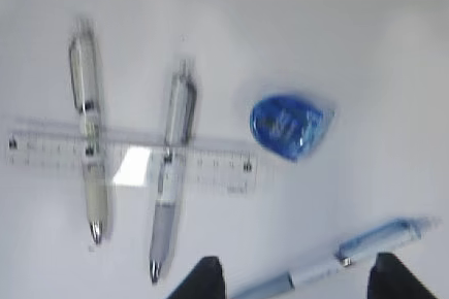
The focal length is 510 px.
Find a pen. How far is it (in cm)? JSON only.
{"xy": [184, 90], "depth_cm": 31.1}
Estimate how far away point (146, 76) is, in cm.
32.1
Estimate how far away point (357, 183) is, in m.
0.313
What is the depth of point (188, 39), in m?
0.317
